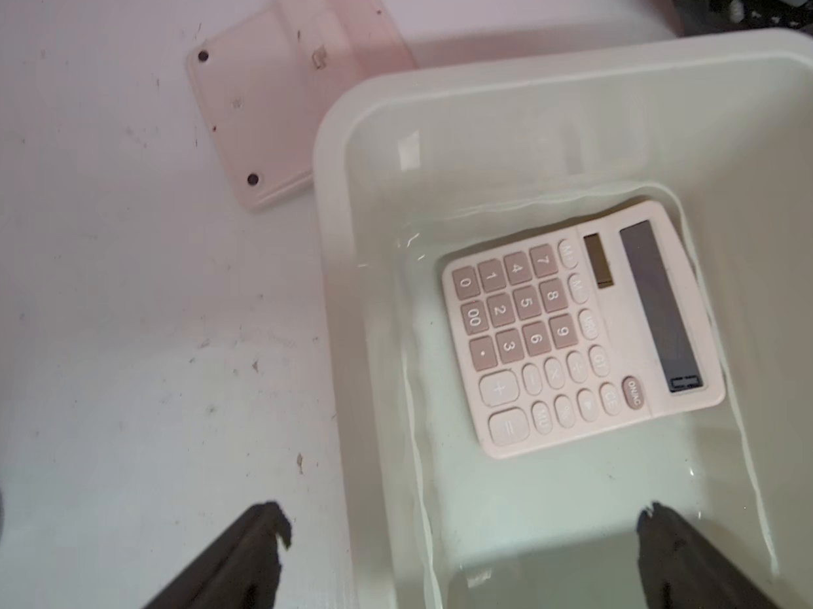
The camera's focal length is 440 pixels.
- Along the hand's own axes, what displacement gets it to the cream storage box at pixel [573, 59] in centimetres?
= right 4.5, up 8.4, forward 12.7
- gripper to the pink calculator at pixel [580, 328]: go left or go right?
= right
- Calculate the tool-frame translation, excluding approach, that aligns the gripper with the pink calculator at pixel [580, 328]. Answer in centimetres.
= right 7.4, down 5.4
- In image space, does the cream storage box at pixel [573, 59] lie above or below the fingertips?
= above
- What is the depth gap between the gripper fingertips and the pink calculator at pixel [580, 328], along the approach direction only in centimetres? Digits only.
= 16.4
